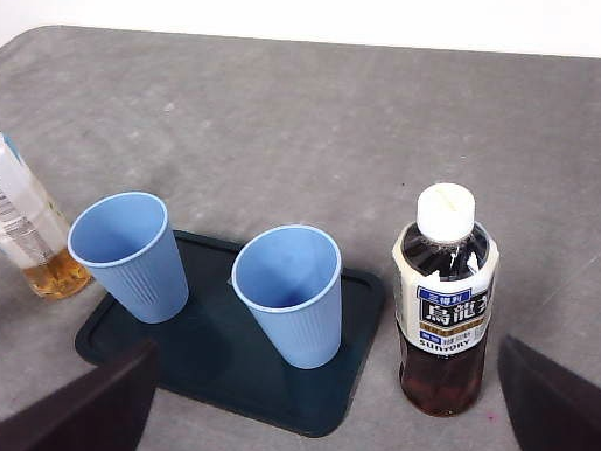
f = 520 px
At which pixel can you see the dark tea bottle, and how far away, in centimeters?
[444, 302], 29.5 cm
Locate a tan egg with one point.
Can't see any tan egg
Where in the image can you see the tray?
[224, 358]
What depth does the camera see the point at [230, 297] at in centimeters?
51.2 cm
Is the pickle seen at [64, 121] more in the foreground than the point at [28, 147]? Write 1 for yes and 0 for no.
Not found
